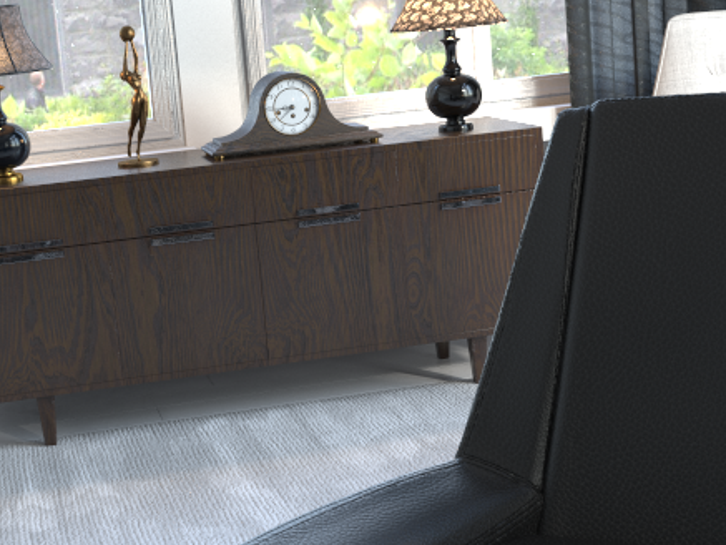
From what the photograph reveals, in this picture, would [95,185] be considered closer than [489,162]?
Yes

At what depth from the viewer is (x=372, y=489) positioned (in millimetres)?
1646

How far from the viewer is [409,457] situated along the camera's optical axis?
10.1ft

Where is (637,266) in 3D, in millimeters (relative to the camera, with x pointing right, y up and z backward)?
(312, 7, -1718)

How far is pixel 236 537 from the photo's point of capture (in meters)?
2.70

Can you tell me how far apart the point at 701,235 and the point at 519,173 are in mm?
1801

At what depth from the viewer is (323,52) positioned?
3.84 meters

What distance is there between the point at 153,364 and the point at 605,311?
1.80 metres

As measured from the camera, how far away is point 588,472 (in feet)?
5.60

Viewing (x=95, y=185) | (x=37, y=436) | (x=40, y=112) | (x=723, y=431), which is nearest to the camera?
(x=723, y=431)

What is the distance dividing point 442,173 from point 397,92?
520 mm

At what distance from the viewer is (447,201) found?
3.46 metres

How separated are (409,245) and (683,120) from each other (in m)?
1.74

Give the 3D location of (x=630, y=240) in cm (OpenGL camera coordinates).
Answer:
(31, 4, -173)

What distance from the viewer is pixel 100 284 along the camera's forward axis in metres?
3.28

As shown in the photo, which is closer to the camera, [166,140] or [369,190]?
[369,190]

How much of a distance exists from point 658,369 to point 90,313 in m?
1.85

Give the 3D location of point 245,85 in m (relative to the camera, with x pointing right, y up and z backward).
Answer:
(-0.31, 0.48, -3.79)

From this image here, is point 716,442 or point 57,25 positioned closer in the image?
point 716,442

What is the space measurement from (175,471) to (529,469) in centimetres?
152

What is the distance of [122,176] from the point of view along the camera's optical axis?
3254mm

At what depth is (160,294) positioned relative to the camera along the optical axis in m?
3.32

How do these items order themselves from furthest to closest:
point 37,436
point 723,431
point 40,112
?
point 40,112 > point 37,436 > point 723,431
